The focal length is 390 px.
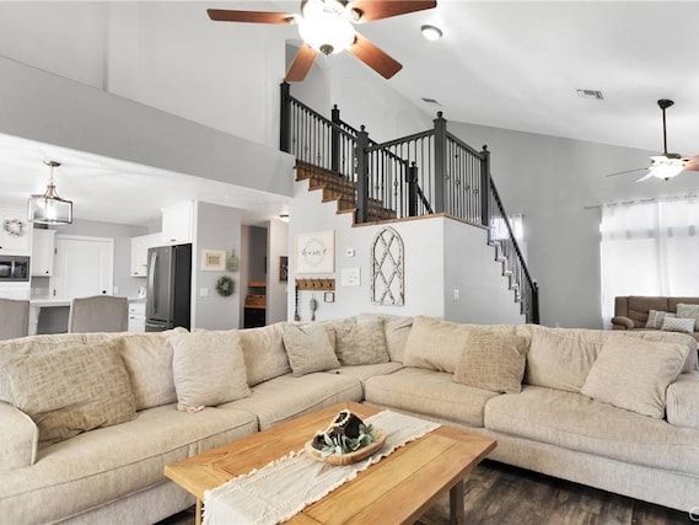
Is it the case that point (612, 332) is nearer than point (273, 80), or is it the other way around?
point (612, 332)

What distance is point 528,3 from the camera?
127 inches

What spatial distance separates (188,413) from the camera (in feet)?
7.43

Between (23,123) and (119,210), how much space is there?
314 centimetres

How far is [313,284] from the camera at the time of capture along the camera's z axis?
16.5ft

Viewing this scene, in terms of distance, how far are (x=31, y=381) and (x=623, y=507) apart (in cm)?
308

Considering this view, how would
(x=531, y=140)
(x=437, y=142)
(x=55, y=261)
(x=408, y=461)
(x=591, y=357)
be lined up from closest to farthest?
(x=408, y=461) < (x=591, y=357) < (x=437, y=142) < (x=55, y=261) < (x=531, y=140)

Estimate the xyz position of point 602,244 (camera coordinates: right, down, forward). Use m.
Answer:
(4.57, -0.33, 6.87)

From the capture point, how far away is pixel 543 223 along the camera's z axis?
750 cm

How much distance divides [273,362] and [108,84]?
3.03m

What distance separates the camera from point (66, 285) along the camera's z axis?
6405 mm

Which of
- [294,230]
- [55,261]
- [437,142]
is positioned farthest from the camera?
[55,261]

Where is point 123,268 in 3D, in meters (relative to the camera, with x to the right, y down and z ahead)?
(-4.07, 0.11, 7.15)

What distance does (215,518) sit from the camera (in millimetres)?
1351

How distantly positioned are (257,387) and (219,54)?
3980mm

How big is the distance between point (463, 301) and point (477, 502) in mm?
2451

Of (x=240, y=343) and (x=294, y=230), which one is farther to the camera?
(x=294, y=230)

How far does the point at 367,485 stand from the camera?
1463 millimetres

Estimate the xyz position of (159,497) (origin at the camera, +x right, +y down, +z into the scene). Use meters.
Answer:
(-0.91, 1.13, 1.90)

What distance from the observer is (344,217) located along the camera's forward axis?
4.82 meters

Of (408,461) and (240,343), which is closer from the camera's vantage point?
(408,461)

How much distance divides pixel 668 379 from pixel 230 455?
2394 mm

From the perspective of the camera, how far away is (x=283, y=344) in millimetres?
3165
